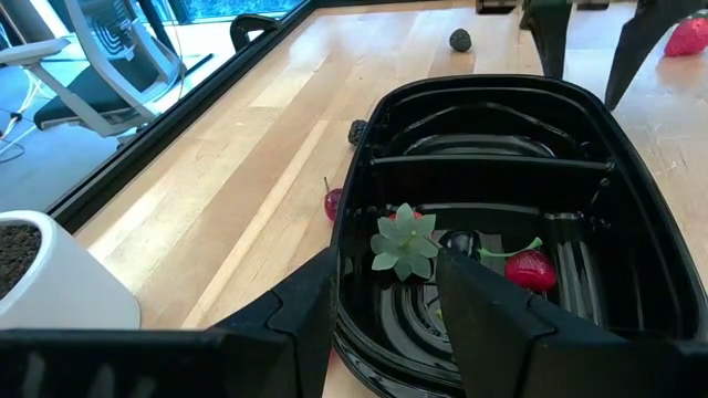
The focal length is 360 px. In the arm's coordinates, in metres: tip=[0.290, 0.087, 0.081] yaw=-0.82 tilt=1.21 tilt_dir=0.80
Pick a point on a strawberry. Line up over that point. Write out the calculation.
Strawberry: at (687, 43)
Going straight down, the gripper lands at: (404, 384)
Offset right in the picture ≈ 0.298 m
Offset up in the picture ≈ 0.287 m
Picture right, in the arm's axes = (cos(yaw), sin(yaw)) = (cos(-0.82), sin(-0.82)) = (0.682, -0.731)
Picture up, in the arm's axes = (-sin(yaw), cos(yaw)) = (0.731, 0.682)
Move = offset right · picture right + offset up · picture up = 0.298 · (0.682, -0.731) + 0.287 · (0.731, 0.682) = (0.413, -0.022) m
Goal = tip + move = (0.290, 0.087) + (0.413, -0.022) = (0.703, 0.065) m
Length of the move = √(0.413² + (-0.022)²) = 0.414 m
Already lined up (within 0.02 m)? 0.414 ≥ 0.02, so no
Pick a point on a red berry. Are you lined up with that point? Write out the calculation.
Red berry: at (529, 270)
Going straight down, the gripper lands at: (404, 384)
Offset right in the picture ≈ 0.069 m
Offset up in the picture ≈ 0.046 m
Picture right, in the arm's axes = (cos(yaw), sin(yaw)) = (cos(-0.82), sin(-0.82)) = (0.682, -0.731)
Picture up, in the arm's axes = (-sin(yaw), cos(yaw)) = (0.731, 0.682)
Move = offset right · picture right + offset up · picture up = 0.069 · (0.682, -0.731) + 0.046 · (0.731, 0.682) = (0.081, -0.019) m
Goal = tip + move = (0.290, 0.087) + (0.081, -0.019) = (0.371, 0.068) m
Length of the move = √(0.081² + (-0.019)²) = 0.083 m
Lined up (within 0.02 m)? 0.083 ≥ 0.02, so no
